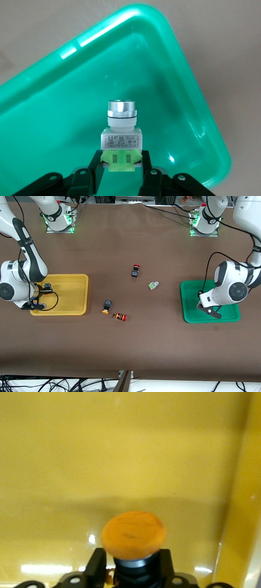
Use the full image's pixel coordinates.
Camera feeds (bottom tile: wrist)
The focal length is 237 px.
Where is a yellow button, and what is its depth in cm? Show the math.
Position in the image: (134, 534)
Edge pixels: (101, 537), (166, 533)
Size in pixels = sqrt((166 - 101)^2 + (537 - 533)^2) = 65 px
True size ≈ 3.9 cm
Depth = focal length * true size / size in pixels = 237 * 3.9 / 65 = 14.2 cm
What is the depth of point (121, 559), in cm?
13.4
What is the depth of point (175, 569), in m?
0.22
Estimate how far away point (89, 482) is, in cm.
17.7
